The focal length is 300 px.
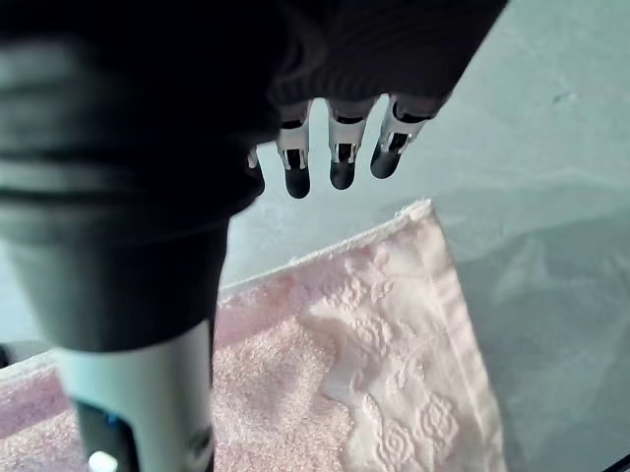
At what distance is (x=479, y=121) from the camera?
1.129ft

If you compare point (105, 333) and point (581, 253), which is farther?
point (581, 253)

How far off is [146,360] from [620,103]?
560mm

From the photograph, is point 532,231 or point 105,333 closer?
point 105,333

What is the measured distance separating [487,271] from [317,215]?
0.19 m

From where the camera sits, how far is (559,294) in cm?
31.9

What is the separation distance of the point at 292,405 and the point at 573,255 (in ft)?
1.13

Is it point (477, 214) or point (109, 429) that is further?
point (477, 214)

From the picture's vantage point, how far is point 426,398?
0.977 feet

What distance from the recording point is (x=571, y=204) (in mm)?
336

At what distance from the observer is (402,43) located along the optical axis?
0.07m

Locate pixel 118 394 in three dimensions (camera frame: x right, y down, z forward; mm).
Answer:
(-39, 30, 61)

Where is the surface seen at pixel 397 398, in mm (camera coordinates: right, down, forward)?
(90, 151, 297)

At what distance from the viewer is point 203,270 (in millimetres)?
64

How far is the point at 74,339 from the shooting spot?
0.188 ft

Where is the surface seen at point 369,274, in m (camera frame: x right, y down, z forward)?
(0.067, 0.029, 0.321)

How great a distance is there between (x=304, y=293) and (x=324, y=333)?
0.05 meters

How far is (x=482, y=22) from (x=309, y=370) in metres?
0.30

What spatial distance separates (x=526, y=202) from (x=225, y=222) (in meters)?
0.38

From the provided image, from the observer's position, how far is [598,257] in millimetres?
329

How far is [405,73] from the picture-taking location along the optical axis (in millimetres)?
77
